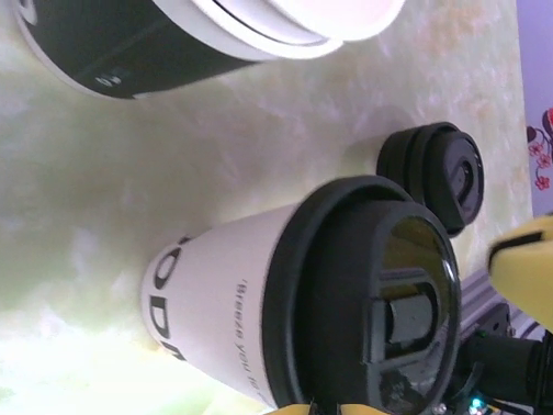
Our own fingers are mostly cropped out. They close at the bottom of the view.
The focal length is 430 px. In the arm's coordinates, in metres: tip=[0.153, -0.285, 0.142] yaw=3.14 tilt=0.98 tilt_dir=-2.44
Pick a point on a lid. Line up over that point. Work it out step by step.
Lid: at (361, 332)
Spot straight below the gripper: (98, 342)
Gap right in the image: about 0.019 m
Gap up in the image: about 0.013 m
Image right, in the arm's axes = (cos(yaw), sin(yaw)) = (cos(3.14), sin(3.14)) = (-1.000, 0.002)
Image up, in the arm's axes = (-sin(yaw), cos(yaw)) = (-0.002, -1.000)
Move = gap right * image right + gap up * image up = 0.019 * (-1.000, 0.002) + 0.013 * (-0.002, -1.000) = (-0.019, -0.013) m
Goal = tip + move = (0.153, -0.285) + (-0.019, -0.013) = (0.134, -0.298) m
Distance to move = sqrt((-0.019)^2 + (-0.013)^2) = 0.023 m
Lined up to begin with (within 0.02 m)? 0.023 >= 0.02, so no
